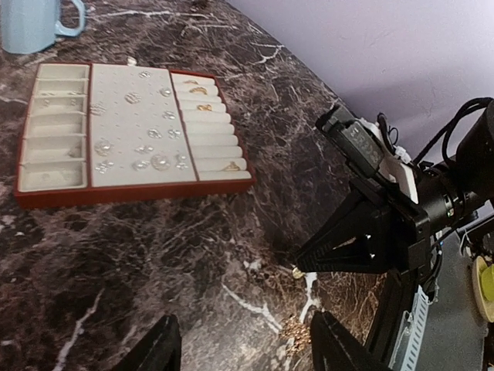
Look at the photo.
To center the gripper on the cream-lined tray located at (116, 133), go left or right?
Left
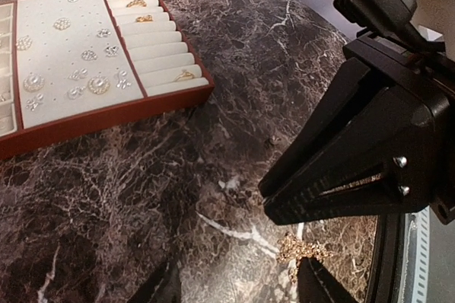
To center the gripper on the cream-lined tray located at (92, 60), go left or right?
Left
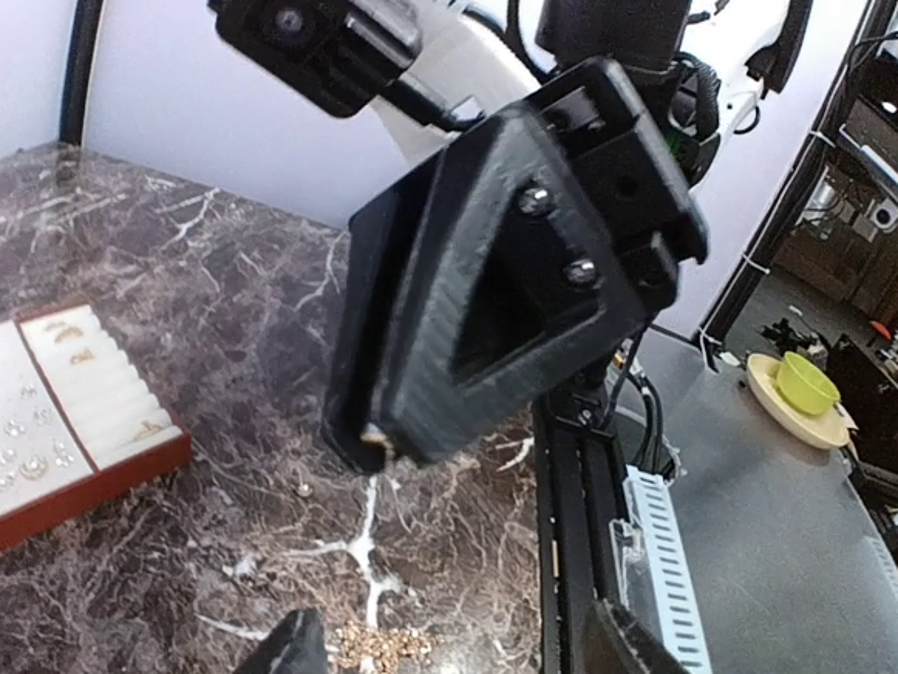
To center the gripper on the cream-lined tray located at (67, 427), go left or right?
Left
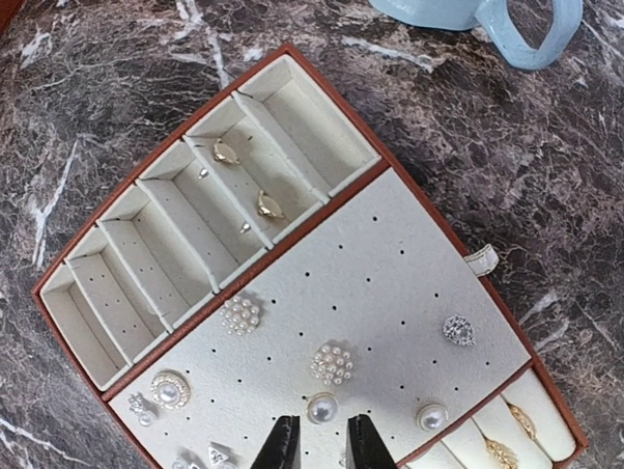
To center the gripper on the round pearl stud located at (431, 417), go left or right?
Right
